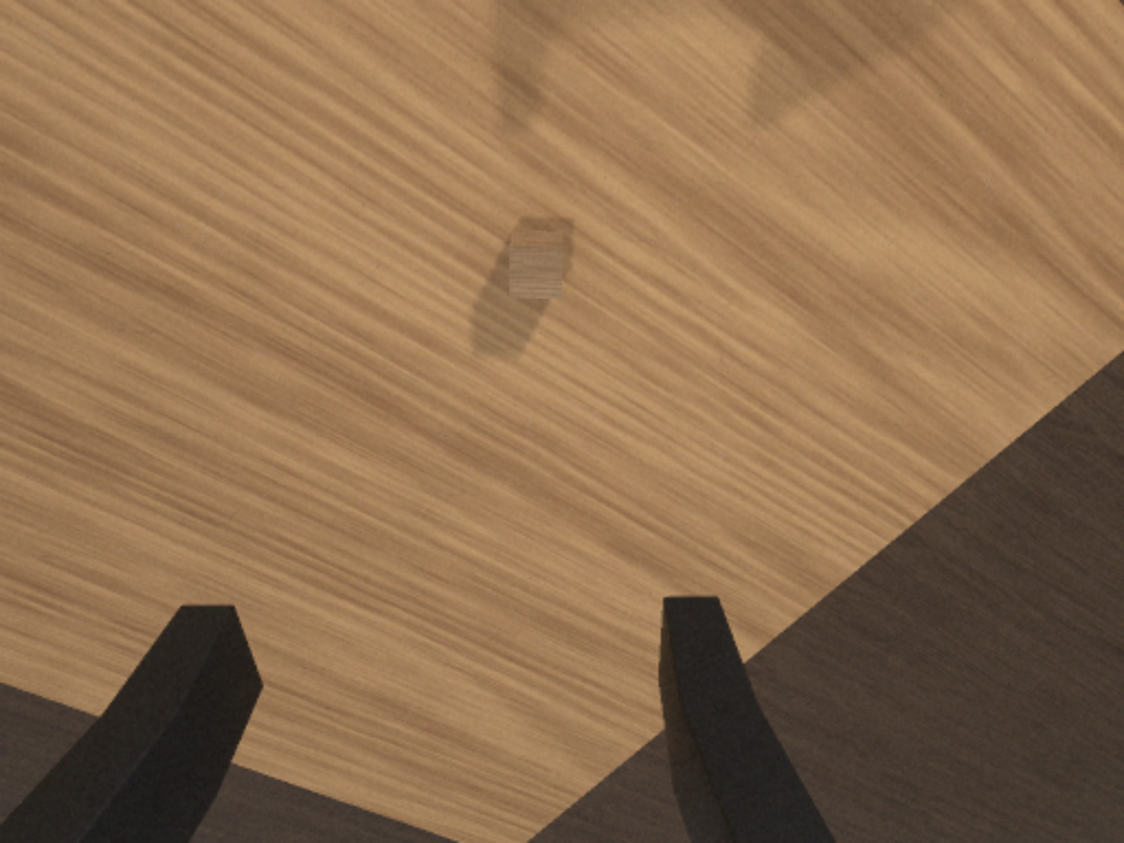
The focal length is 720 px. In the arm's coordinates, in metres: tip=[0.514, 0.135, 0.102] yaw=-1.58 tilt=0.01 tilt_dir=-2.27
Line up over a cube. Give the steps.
Cube: at (536, 264)
Going straight down, the gripper lands at: (510, 269)
Gap right in the image ≈ 0.011 m
Gap up in the image ≈ 0.001 m
Image right, in the arm's axes = (cos(yaw), sin(yaw)) = (cos(-1.58), sin(-1.58)) = (-0.009, -1.000)
Image up, in the arm's axes = (-sin(yaw), cos(yaw)) = (1.000, -0.009)
Move = gap right × image right + gap up × image up = 0.011 × (-0.009, -1.000) + 0.001 × (1.000, -0.009) = (0.001, -0.011) m
Goal = tip + move = (0.514, 0.135) + (0.001, -0.011) = (0.515, 0.124) m
Distance to move = √(0.001² + (-0.011)²) = 0.011 m
Lined up to begin with (within 0.02 m)? 0.011 < 0.02, so yes
